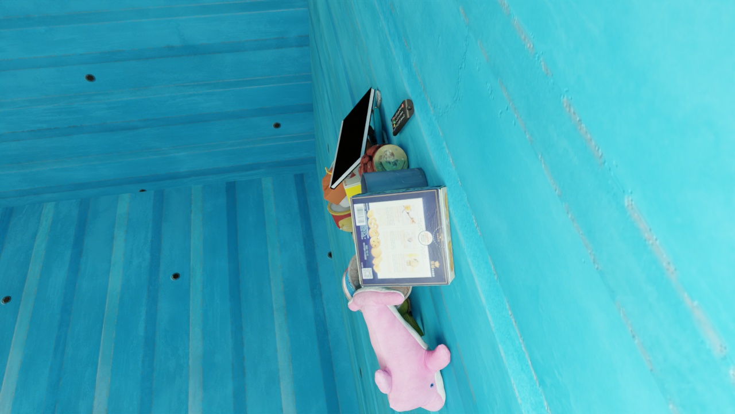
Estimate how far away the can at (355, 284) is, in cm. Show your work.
Endpoints: (347, 265), (407, 299)
Real size ≈ 13.3 cm
Size in the image = √((407 - 347)² + (299 - 265)²) = 69 px
Focal length ≈ 530 px
Depth = focal length · real size / size in the image = 530 · 13.3 / 69 = 102.2 cm
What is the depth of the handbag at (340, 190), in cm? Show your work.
Endpoints: (357, 158), (338, 204)
Real size ≈ 13.2 cm
Size in the image = √((357 - 338)² + (204 - 158)²) = 50 px
Depth = focal length · real size / size in the image = 530 · 13.2 / 50 = 139.9 cm
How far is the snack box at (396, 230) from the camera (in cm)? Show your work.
Endpoints: (354, 237), (451, 237)
Real size ≈ 14.7 cm
Size in the image = 451 - 354 = 97 px
Depth = focal length · real size / size in the image = 530 · 14.7 / 97 = 80.3 cm
